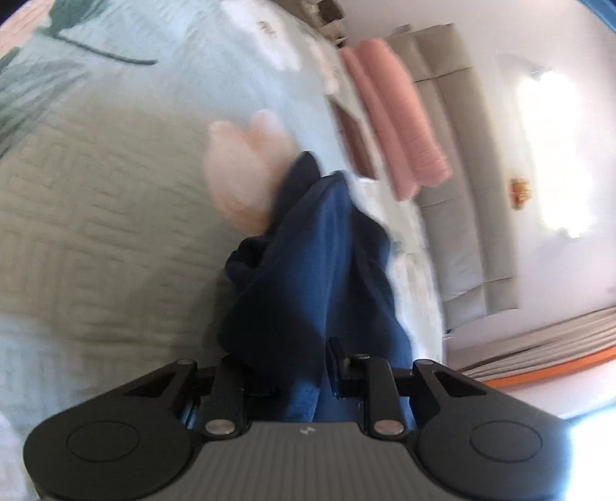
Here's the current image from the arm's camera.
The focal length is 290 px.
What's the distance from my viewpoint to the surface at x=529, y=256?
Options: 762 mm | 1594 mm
1594 mm
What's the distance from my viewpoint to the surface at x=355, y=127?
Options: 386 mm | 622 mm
622 mm
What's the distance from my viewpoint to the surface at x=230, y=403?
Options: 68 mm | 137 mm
68 mm
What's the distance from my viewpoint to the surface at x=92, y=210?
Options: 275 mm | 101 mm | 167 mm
101 mm
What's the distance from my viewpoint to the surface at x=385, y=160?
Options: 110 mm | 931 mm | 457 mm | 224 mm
931 mm
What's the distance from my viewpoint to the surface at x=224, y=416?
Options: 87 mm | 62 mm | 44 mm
62 mm
